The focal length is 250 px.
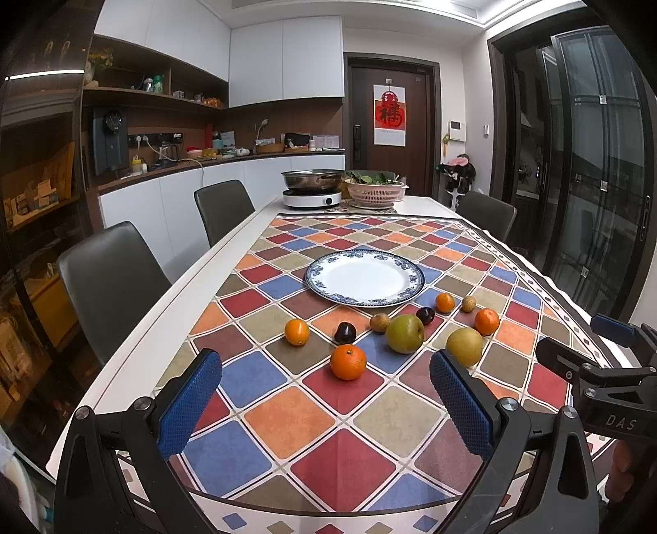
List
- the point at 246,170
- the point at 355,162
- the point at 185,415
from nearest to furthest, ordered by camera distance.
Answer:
the point at 185,415 → the point at 246,170 → the point at 355,162

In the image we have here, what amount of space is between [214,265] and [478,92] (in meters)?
2.525

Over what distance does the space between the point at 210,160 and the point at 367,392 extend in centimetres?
168.9

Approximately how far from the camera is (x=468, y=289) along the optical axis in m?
0.422

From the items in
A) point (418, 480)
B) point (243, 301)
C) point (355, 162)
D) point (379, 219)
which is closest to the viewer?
point (418, 480)

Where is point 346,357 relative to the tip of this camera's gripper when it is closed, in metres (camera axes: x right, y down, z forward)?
(0.022, 0.047, 0.123)

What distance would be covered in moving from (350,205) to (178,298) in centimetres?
81.1

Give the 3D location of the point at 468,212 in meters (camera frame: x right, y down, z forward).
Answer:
(0.610, -0.284, 0.930)

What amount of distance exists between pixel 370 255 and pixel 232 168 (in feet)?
5.435

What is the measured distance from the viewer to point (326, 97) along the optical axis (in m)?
1.699

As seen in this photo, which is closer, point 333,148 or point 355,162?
point 333,148

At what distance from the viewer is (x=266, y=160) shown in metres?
1.949

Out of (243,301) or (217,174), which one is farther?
(217,174)

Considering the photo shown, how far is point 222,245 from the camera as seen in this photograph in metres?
0.644

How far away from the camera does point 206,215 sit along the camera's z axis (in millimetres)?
872

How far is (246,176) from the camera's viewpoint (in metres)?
2.002

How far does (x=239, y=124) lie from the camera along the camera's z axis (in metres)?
1.996

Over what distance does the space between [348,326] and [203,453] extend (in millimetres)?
222

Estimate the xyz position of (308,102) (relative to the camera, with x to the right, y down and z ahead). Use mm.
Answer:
(-156, -1563, 1840)

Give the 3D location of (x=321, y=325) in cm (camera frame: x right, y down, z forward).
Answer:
(-0.6, 6.4, 35.0)

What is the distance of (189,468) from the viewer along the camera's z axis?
156 mm

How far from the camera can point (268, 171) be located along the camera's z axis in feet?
6.547

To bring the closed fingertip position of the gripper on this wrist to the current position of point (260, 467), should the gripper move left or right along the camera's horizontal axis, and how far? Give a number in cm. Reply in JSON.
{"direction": "left", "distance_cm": 5.6}

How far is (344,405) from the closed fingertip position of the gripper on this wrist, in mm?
139

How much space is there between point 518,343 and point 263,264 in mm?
502

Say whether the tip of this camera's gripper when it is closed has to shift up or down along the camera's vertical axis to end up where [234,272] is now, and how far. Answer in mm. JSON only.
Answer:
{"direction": "up", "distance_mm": 50}

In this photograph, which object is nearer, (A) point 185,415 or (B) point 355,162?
(A) point 185,415
